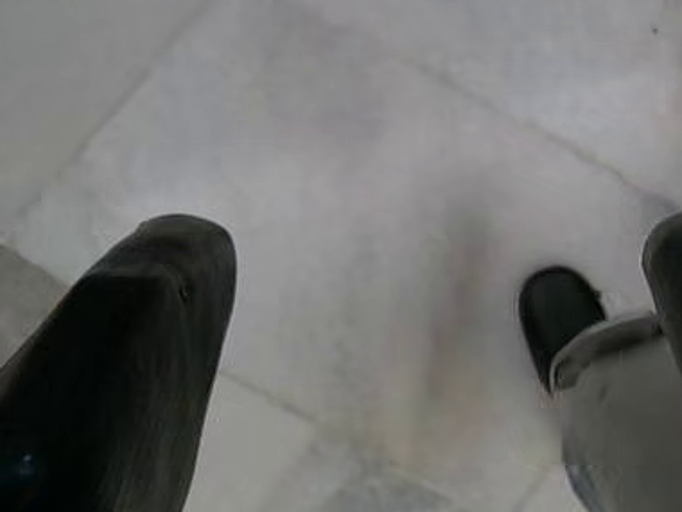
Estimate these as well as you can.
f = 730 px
**Question:** Camera distance of the point at (x=130, y=158) in millimeters?
**Answer:** 672 millimetres.

**Question:** Where along the depth axis is the point at (x=174, y=132), counting from the camera in millimeters?
**Answer:** 662 millimetres.

**Question:** Checking: how far is the point at (x=99, y=207) from the point at (x=130, y=158) in millimeters?
**Answer:** 53 millimetres.

